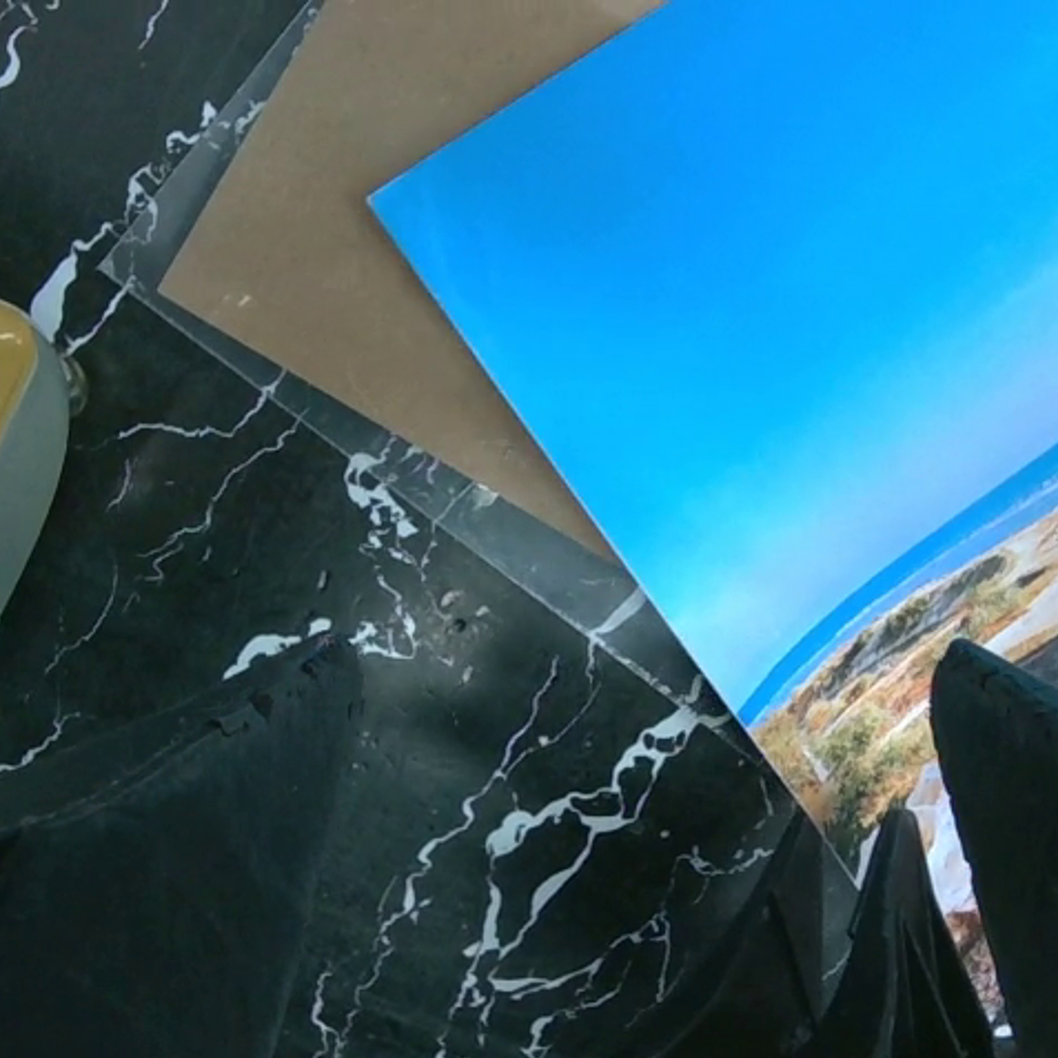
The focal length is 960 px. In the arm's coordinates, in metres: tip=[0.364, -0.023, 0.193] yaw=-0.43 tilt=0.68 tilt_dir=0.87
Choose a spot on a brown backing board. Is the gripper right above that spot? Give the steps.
Brown backing board: pixel (293, 276)
Where the gripper would land: (537, 478)
Error right in the picture ≈ -0.072 m
Error up in the picture ≈ 0.063 m
Picture right, in the arm's axes = (cos(yaw), sin(yaw)) = (cos(-0.43), sin(-0.43)) = (0.909, -0.417)
Picture up, in the arm's axes = (-sin(yaw), cos(yaw)) = (0.417, 0.909)
Move = error right × picture right + error up × picture up = -0.072 × (0.909, -0.417) + 0.063 × (0.417, 0.909) = (-0.039, 0.087) m
Target = tip + move = (0.364, -0.023) + (-0.039, 0.087) = (0.325, 0.064) m
Length of the move = √((-0.039)² + 0.087²) = 0.095 m
Lined up (within 0.02 m)? 0.095 ≥ 0.02, so no
